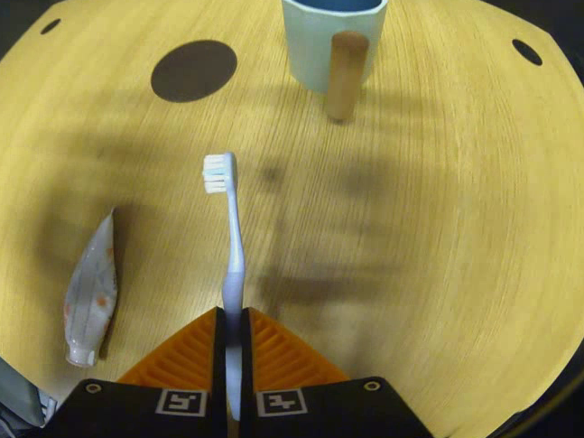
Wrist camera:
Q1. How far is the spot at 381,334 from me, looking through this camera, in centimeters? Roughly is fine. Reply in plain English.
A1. The estimated depth of the spot at 381,334 from the camera is 19 cm.

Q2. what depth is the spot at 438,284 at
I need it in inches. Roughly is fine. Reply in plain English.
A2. Seen from the camera, the spot at 438,284 lies at a depth of 8 in.

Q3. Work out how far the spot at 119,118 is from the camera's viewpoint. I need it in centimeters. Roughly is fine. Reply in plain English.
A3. The spot at 119,118 has a depth from the camera of 23 cm.

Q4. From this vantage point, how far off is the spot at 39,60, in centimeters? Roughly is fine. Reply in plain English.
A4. The range from the camera to the spot at 39,60 is 26 cm.

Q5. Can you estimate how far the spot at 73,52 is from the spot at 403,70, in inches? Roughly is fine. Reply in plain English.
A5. The spot at 403,70 and the spot at 73,52 sit about 17 in from each other.

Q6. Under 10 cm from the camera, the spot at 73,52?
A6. no

